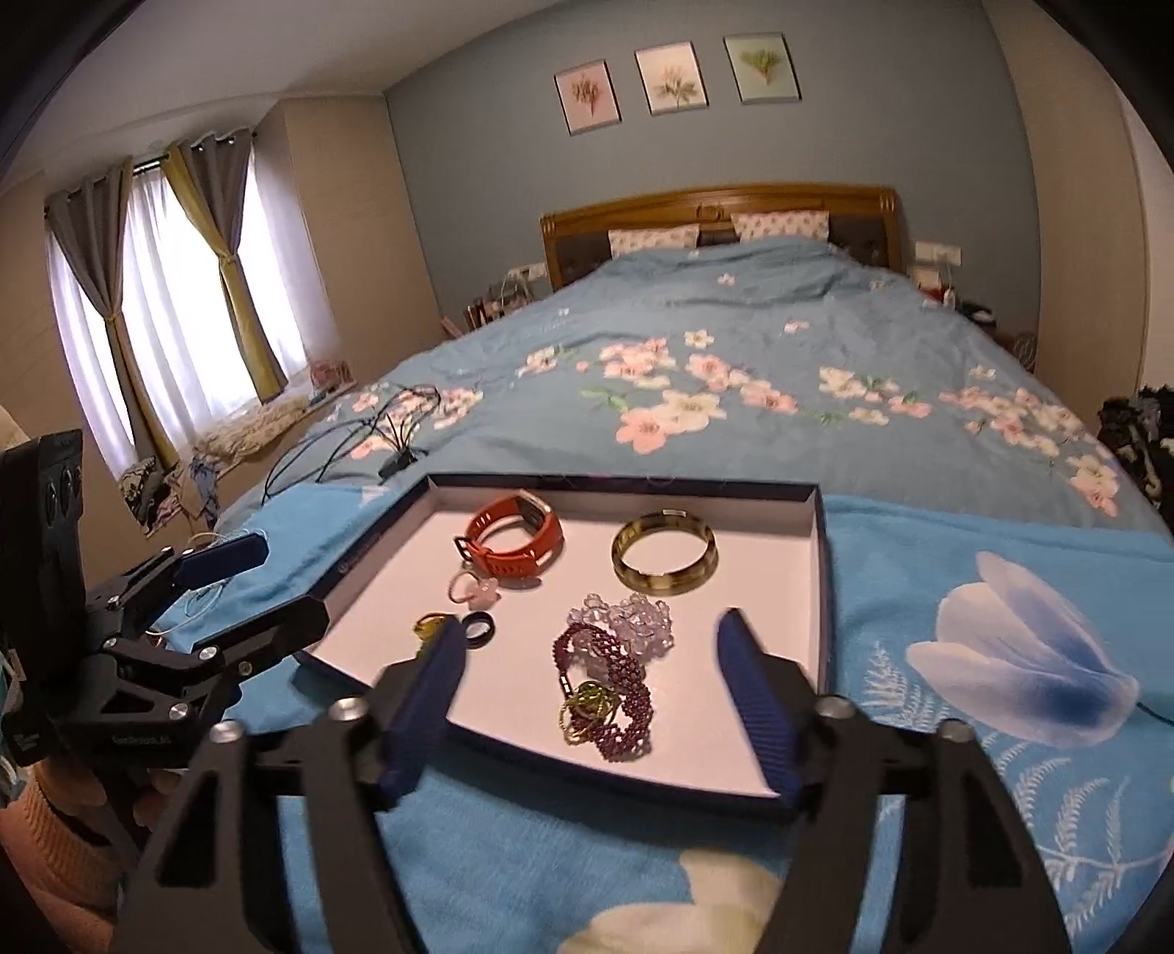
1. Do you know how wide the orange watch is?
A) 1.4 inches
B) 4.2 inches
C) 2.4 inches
C)
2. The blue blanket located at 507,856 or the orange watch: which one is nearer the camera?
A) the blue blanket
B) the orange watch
A)
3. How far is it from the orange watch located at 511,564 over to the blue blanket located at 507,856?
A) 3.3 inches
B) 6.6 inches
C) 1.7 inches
B)
